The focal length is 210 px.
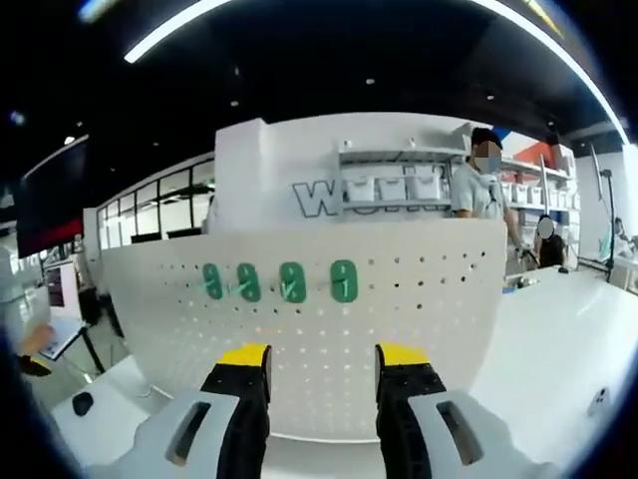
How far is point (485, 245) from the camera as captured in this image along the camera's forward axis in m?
0.181

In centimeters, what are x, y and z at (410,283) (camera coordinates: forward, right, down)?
(19.8, 8.8, 3.7)

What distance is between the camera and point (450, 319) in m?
0.198

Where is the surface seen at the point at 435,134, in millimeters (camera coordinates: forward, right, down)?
(2280, 1527, -1536)

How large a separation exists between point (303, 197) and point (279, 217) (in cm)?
41.3

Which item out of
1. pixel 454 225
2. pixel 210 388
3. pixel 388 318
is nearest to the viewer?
pixel 210 388

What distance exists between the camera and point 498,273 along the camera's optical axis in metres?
0.183

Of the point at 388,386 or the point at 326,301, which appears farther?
the point at 326,301

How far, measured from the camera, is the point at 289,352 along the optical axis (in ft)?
0.751

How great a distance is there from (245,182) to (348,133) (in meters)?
1.469

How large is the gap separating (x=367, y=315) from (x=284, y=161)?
2767 mm

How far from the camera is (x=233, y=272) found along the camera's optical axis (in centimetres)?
22.2

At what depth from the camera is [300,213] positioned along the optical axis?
2.705 m

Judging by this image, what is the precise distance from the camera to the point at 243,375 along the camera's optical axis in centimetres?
7.1

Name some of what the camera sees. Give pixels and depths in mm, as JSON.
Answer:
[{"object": "white pegboard", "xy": [419, 300], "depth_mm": 200}]

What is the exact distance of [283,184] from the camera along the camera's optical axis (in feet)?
8.780

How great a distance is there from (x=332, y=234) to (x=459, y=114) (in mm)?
3262

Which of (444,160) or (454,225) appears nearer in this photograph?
(454,225)
